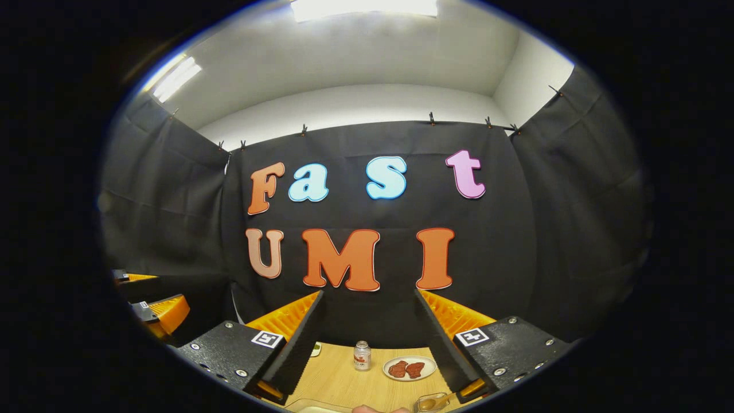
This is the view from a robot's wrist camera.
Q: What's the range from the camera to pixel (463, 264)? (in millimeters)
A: 665 mm
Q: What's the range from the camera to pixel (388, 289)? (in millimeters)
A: 677 mm
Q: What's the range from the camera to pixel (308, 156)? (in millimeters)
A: 885 mm
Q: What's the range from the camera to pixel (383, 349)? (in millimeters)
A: 598 mm
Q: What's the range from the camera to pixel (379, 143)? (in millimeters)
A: 868 mm
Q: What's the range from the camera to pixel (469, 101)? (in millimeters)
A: 1656 mm
